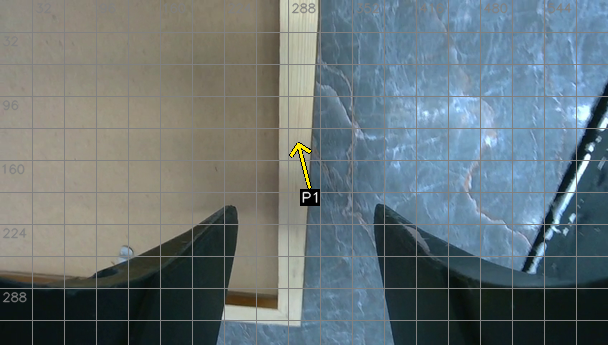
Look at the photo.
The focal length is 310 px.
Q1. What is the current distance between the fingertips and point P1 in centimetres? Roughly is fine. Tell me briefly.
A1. That's about 3cm.

